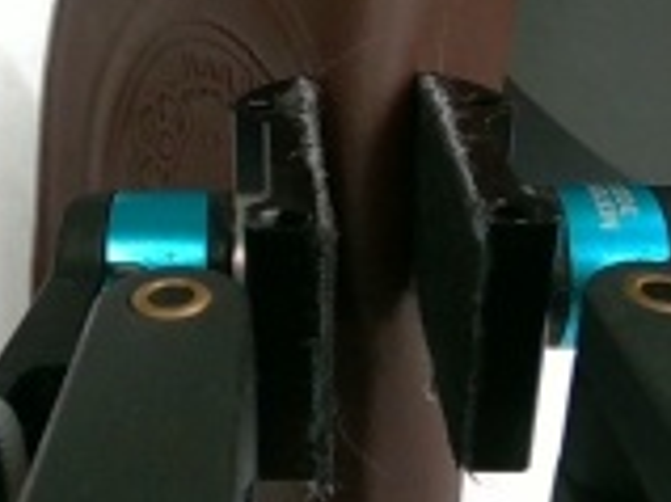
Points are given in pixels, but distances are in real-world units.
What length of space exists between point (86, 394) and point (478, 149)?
1.92 inches

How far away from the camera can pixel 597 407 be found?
0.255ft

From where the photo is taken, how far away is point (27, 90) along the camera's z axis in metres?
0.189

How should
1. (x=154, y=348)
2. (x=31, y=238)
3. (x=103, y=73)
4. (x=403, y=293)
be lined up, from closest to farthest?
(x=154, y=348) → (x=403, y=293) → (x=103, y=73) → (x=31, y=238)

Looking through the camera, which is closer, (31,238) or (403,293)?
(403,293)

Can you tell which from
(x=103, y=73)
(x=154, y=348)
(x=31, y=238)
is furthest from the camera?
(x=31, y=238)

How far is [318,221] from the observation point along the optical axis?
8.8cm

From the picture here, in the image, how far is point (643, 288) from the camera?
0.081 m

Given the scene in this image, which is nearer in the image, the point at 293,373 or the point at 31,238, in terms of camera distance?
the point at 293,373

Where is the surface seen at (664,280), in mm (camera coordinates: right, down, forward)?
(28, 2, 81)

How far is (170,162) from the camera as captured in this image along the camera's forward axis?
13.6cm

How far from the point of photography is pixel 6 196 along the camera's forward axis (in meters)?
0.179

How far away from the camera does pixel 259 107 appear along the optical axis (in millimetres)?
104

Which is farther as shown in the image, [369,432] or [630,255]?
[369,432]

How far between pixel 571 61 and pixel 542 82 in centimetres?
1.1

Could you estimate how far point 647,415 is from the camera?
6.8 centimetres

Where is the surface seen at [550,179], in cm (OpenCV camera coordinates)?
(4.5, -1.5, 19.6)

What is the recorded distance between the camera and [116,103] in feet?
0.482

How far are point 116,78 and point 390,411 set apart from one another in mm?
72

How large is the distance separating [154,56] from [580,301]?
0.253 ft

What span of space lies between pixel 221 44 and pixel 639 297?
0.067 metres

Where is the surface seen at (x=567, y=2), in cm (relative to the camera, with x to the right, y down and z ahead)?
(6.0, -6.5, 23.7)
